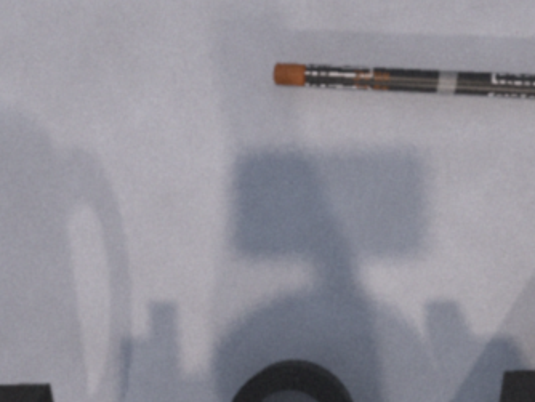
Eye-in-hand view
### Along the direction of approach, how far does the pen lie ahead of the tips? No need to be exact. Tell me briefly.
Estimated 5 in.

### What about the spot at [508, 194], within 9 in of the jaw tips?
yep

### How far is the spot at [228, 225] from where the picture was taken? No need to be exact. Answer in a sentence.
The spot at [228, 225] sits about 9 in away.

